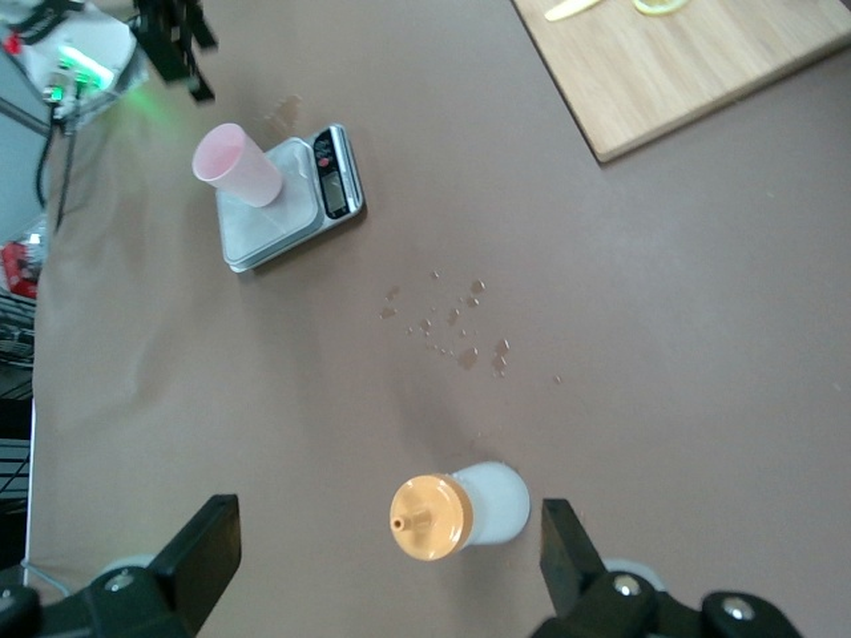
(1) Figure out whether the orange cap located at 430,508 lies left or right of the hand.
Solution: Right.
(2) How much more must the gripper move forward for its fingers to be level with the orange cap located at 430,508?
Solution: 16cm.
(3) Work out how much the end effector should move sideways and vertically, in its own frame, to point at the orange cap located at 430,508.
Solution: Right by 1cm, down by 8cm.
